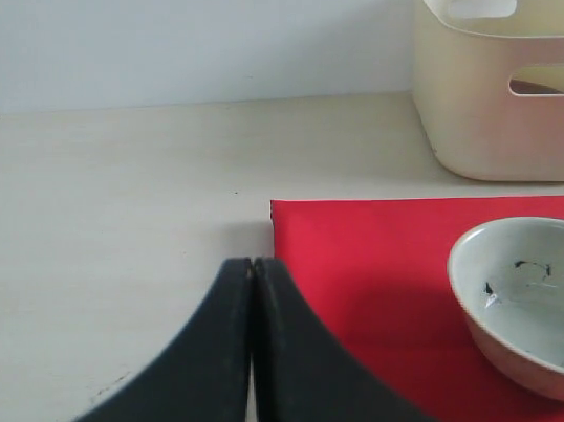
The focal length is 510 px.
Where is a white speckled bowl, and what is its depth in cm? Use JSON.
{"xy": [526, 296], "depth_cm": 34.0}
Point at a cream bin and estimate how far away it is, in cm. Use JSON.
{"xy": [495, 87], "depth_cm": 42.5}
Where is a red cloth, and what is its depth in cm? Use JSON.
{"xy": [359, 265], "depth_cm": 37.9}
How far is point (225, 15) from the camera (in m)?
0.625
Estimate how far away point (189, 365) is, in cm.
7.3
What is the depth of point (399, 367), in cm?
31.0
